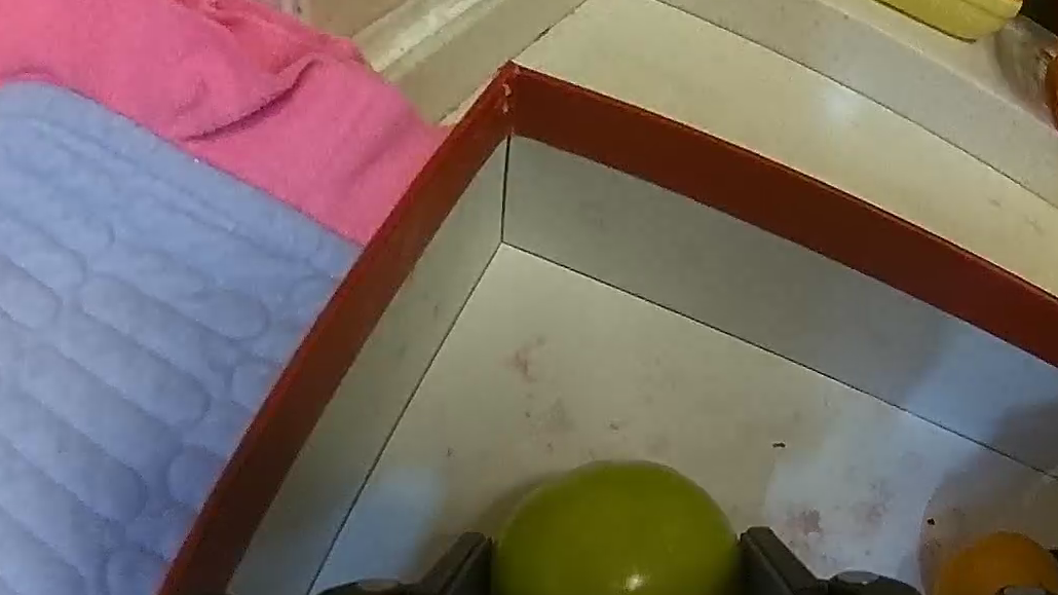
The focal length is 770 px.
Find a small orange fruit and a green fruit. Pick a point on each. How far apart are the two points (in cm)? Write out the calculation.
Small orange fruit: at (974, 574), depth ≈ 16.9 cm
Green fruit: at (614, 569), depth ≈ 12.8 cm
Difference in the image plane ≈ 8.9 cm
Depth difference = 16.9 - 12.8 = 4.1 cm
Total distance = sqrt(difference in the image plane^2 + depth difference^2) = sqrt(8.9^2 + 4.1^2) = 9.8 cm
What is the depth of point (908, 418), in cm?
21.9
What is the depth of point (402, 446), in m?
0.19
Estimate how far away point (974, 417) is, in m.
0.21
